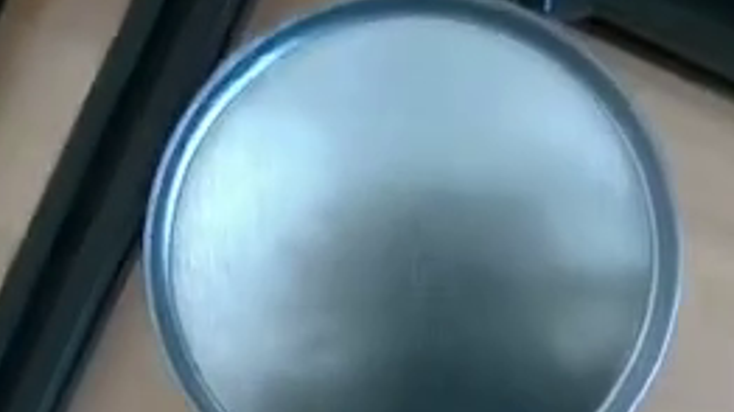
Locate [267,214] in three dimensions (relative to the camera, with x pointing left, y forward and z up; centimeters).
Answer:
(1.3, 12.0, -0.1)

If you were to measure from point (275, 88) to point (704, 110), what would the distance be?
127mm

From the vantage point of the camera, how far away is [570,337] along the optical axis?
0.384ft

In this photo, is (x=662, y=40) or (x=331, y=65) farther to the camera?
(x=662, y=40)

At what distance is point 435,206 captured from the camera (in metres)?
0.120

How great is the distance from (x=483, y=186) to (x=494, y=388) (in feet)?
0.086

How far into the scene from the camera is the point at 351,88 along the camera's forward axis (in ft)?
0.395

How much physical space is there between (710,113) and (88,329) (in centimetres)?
15.0

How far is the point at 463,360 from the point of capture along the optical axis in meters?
0.117

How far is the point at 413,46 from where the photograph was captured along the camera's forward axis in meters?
0.120

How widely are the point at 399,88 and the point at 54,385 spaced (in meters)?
0.124

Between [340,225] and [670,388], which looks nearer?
[340,225]

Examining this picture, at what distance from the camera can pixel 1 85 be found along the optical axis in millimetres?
219

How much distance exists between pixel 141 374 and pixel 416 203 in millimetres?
118

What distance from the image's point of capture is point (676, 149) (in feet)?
0.696

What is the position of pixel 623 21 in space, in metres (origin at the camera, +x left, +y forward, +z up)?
(-0.054, 0.201, 0.039)

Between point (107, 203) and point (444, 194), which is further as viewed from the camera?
point (107, 203)

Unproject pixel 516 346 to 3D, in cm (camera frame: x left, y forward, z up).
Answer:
(-1.9, 11.7, -1.8)

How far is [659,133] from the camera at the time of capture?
212mm

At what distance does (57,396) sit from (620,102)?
14.7cm

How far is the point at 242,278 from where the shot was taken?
4.70 inches
